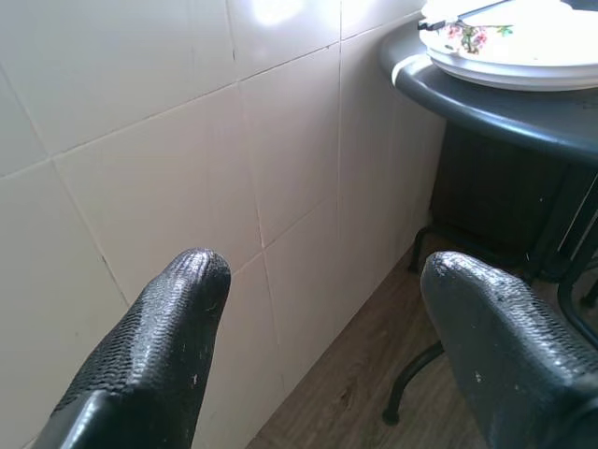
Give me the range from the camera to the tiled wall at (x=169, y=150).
About 37.7 cm.
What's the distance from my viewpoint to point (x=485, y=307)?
About 7.3 cm.
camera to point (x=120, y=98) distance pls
About 32.3 cm.
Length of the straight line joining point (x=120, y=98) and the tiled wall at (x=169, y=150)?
About 6.8 cm.
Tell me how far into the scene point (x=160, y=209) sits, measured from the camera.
About 39.0 cm.
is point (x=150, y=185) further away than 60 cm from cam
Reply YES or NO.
NO.
